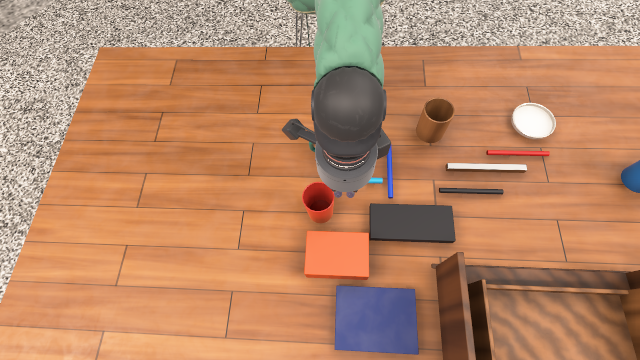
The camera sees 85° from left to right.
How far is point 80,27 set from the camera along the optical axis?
7.353 feet

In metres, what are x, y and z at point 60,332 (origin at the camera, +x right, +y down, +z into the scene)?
(-0.542, 0.318, 0.725)

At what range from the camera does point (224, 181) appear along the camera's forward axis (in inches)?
33.16

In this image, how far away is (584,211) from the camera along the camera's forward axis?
2.512 ft

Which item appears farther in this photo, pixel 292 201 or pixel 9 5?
pixel 9 5

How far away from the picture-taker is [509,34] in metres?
2.026

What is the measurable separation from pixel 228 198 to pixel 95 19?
2.194 m

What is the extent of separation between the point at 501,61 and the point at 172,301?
1.012 metres

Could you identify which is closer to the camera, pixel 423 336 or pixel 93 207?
pixel 423 336

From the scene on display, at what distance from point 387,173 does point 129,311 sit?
0.640m

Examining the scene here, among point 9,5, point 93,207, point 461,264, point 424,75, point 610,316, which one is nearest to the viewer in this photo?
point 461,264

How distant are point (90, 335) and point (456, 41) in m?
2.146

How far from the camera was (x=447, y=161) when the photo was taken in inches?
32.72

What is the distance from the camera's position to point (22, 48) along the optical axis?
2195 mm

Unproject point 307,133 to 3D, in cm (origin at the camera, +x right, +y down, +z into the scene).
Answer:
(-1.8, -6.7, 49.7)

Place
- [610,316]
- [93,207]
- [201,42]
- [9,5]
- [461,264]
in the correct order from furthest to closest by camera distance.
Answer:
1. [9,5]
2. [201,42]
3. [93,207]
4. [610,316]
5. [461,264]

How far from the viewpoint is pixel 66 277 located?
0.770 metres

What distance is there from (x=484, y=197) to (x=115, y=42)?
91.95 inches

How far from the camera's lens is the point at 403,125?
0.877m

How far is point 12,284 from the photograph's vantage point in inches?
30.33

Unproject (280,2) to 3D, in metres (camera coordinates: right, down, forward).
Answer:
(-0.254, -1.142, 2.232)

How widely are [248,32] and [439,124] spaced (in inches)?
68.24
